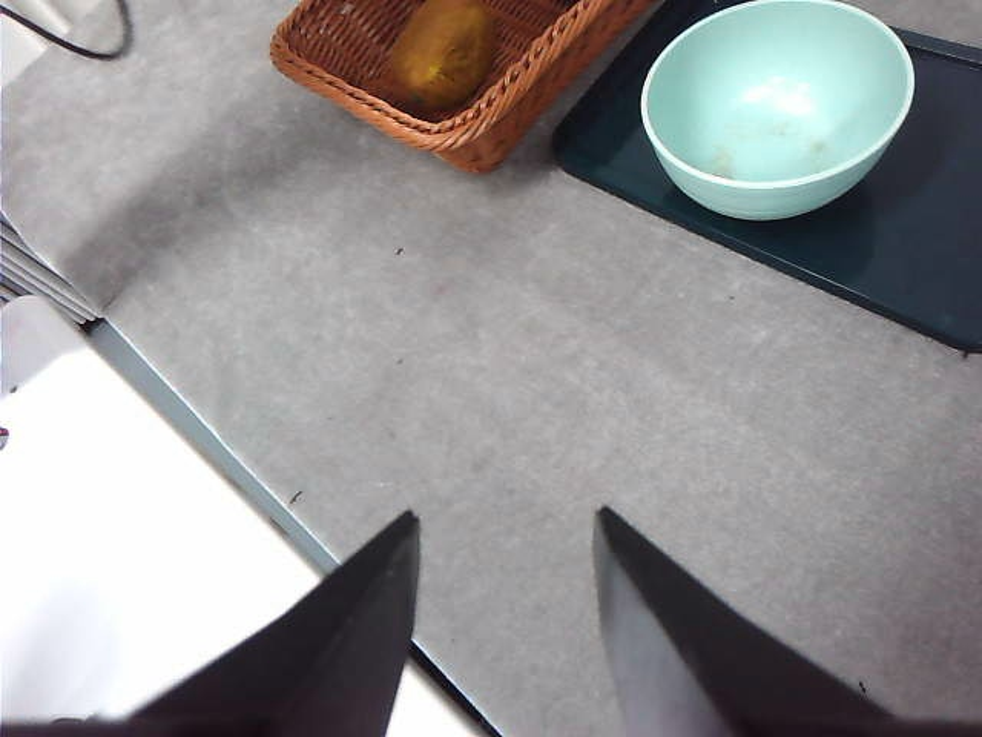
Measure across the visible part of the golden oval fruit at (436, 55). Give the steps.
True size ≈ 6.4 cm
Opposite edges: (392, 55), (493, 55)
Size in pixels = 493 − 392 = 101 px
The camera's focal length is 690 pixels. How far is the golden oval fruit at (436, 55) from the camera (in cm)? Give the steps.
Distance from the camera = focal length × true size ÷ size in pixels = 690 × 6.4 ÷ 101 = 43.7 cm
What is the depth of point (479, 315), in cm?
38.8
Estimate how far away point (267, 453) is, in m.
0.388
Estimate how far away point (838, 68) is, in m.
0.351
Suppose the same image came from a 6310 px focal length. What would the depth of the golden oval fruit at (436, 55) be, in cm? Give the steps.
Distance from the camera = focal length × true size ÷ size in pixels = 6310 × 6.4 ÷ 101 = 399.8 cm
